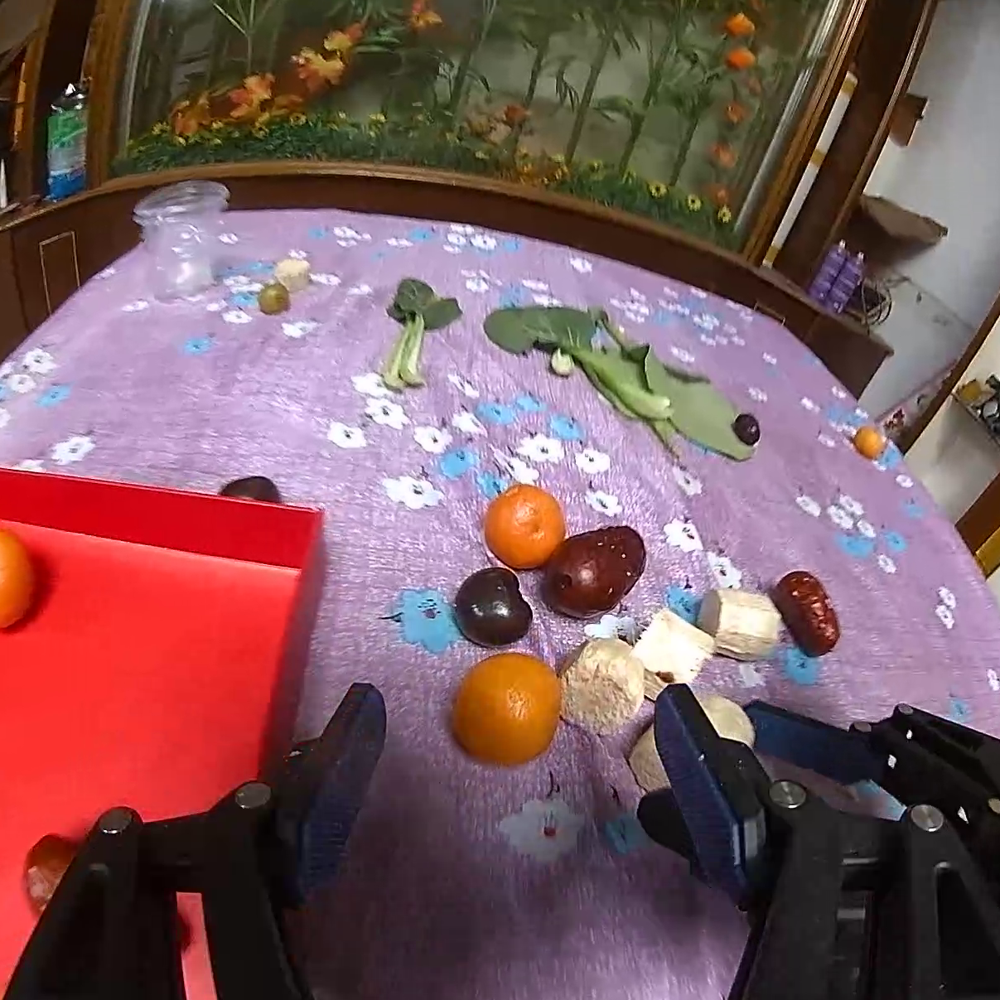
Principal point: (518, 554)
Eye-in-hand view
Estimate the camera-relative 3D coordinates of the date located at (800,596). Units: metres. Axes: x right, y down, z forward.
(0.138, 0.019, 0.225)
